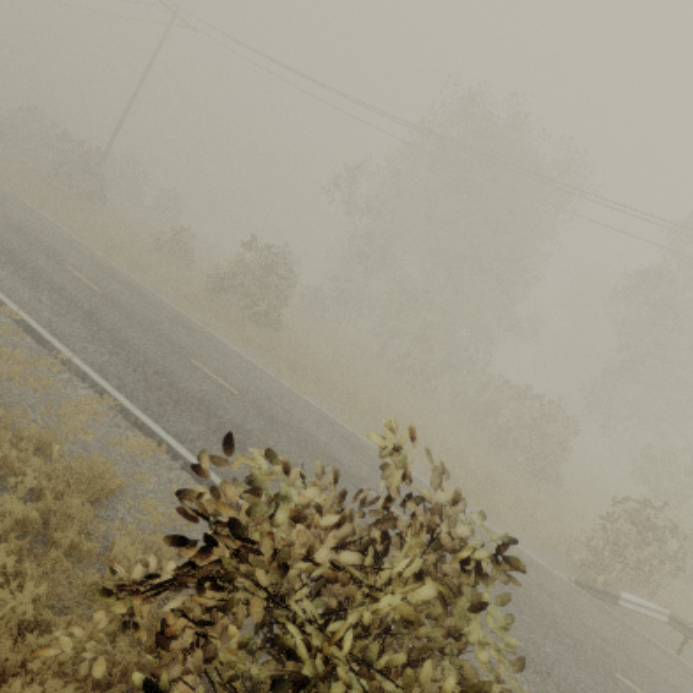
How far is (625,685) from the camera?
995 centimetres

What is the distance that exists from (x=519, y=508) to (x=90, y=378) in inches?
502

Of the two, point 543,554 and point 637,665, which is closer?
point 637,665

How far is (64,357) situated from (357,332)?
95.1 feet

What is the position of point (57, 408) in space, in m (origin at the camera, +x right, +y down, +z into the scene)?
(-4.93, 1.05, 9.93)

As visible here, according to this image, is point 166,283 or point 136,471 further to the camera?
point 166,283

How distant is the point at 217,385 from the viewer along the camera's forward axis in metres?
14.2

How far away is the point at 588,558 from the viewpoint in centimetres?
1459

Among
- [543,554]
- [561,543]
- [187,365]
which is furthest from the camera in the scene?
[561,543]

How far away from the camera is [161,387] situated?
12.5 m

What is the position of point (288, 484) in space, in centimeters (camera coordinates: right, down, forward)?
(-37, 90, 375)

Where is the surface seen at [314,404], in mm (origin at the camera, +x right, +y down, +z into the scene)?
(-928, 1775, 17451)

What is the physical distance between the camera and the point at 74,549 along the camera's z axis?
6.89 m

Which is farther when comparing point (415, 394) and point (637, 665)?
point (415, 394)

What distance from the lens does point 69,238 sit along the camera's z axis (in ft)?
71.8

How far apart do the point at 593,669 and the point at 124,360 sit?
11165 mm

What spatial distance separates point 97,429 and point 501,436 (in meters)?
19.2

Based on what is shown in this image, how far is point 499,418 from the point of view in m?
23.8

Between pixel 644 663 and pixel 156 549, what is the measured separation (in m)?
10.0

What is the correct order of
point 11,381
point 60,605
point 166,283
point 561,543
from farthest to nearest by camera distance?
point 166,283 > point 561,543 > point 11,381 > point 60,605

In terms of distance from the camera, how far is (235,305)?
25.1 metres

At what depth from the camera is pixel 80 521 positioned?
6.96m

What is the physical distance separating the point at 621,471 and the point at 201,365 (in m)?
34.4
